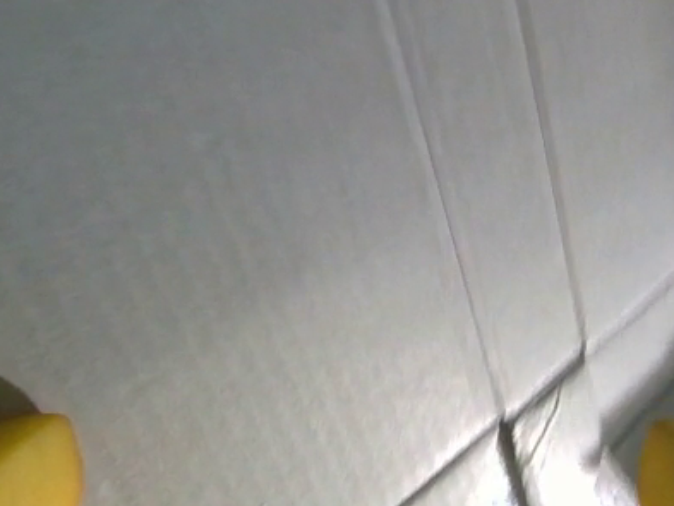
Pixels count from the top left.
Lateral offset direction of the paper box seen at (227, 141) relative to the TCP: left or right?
My answer: left.
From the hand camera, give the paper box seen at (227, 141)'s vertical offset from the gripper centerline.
A correction of 0.036 m up.
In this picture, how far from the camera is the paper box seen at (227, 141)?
Estimated at 0.100 m.
